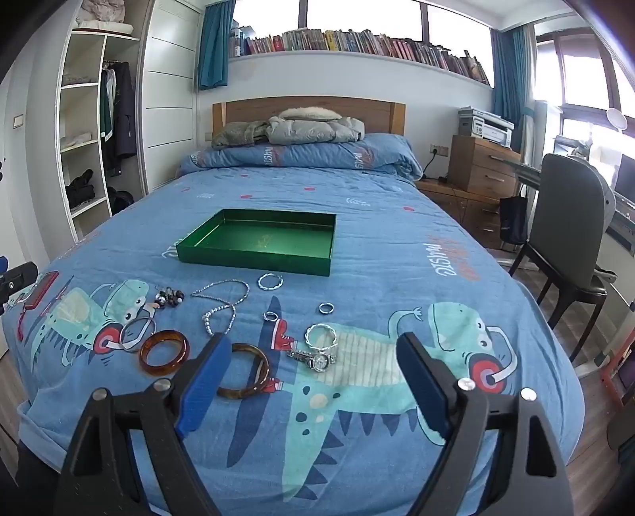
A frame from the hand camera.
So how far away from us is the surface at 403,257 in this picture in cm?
approx. 47.4 cm
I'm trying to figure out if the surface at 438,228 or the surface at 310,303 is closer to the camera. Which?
the surface at 310,303
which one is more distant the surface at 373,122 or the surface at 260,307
the surface at 373,122
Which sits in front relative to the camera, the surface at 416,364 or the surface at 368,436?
the surface at 416,364
